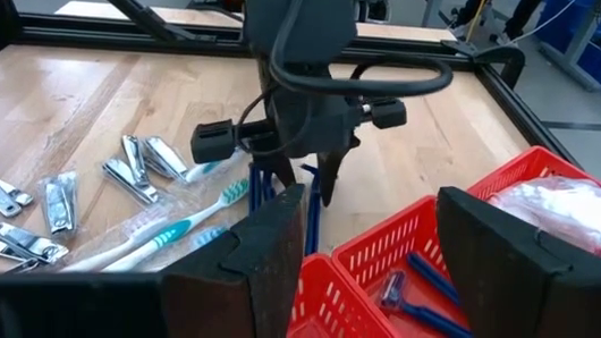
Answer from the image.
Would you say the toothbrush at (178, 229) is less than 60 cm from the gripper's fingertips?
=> Yep
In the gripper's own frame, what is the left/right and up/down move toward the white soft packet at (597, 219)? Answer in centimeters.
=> In the tool frame, pointing the fingers straight at the white soft packet at (597, 219) calls for a shift of 18.0 cm to the right and 9.5 cm down.
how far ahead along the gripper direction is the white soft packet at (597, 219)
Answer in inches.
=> The white soft packet at (597, 219) is 5.2 in ahead.
